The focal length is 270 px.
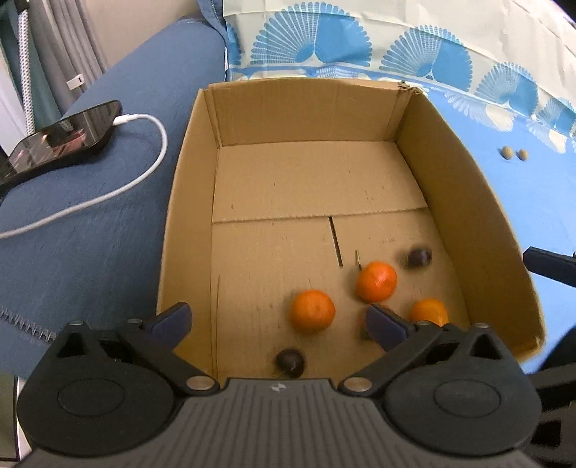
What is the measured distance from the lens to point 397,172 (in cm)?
33.4

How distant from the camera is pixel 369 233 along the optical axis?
0.293m

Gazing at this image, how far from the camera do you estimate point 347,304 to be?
25.2cm

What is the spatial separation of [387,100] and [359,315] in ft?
0.906

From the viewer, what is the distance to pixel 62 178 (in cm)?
16.8

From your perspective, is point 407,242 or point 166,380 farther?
point 407,242

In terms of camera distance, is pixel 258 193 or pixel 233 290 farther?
pixel 258 193

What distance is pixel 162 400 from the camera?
0.164ft

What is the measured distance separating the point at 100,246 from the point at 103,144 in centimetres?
8.7

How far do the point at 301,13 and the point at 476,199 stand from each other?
0.509m

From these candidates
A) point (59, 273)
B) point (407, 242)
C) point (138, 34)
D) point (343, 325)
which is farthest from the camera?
point (138, 34)

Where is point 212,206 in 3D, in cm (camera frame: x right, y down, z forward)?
(-8.1, -3.9, 30.6)

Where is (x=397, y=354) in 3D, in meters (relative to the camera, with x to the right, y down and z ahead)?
(0.036, 0.036, 0.072)

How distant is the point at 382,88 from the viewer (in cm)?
28.8

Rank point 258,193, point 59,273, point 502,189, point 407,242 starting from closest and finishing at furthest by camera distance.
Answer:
1. point 59,273
2. point 407,242
3. point 258,193
4. point 502,189

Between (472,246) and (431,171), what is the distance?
0.367 ft

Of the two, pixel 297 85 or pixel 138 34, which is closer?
pixel 297 85

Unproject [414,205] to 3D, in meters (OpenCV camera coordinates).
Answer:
(0.168, -0.043, 0.305)

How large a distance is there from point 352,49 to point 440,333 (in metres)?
0.618

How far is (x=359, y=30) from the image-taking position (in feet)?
1.440

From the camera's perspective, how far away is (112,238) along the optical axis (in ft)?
0.585

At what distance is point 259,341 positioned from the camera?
0.768 feet

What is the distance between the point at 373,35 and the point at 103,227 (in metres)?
0.625
